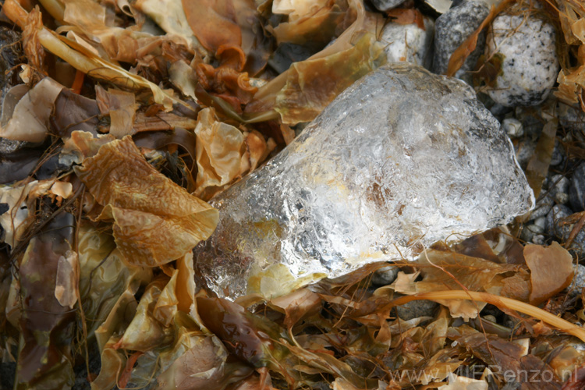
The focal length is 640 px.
Guess how far the dried kelp frond @ (145, 206) is from the lens.

around 36.8 centimetres

Judging by the image, how wide do you think the small pebble @ (522, 59) is?

around 4.5 centimetres

Measure the clear ice chunk @ (366, 186) for me, longest side.

around 20.1 centimetres

Determine the physical width of the clear ice chunk @ (366, 186).

around 10.1 centimetres

What distance separates the clear ice chunk @ (366, 186) from the camera?

around 38.2 centimetres

